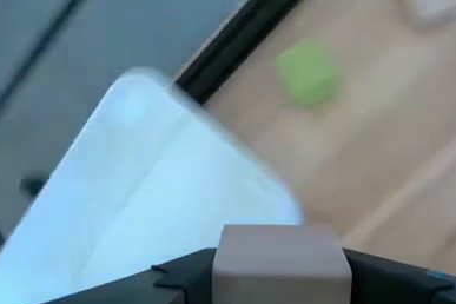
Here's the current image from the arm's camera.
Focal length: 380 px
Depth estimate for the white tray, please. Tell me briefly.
Approximately 31.4 cm.
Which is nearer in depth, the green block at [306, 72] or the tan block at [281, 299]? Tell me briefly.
I'd say the tan block.
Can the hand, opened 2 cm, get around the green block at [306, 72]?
no
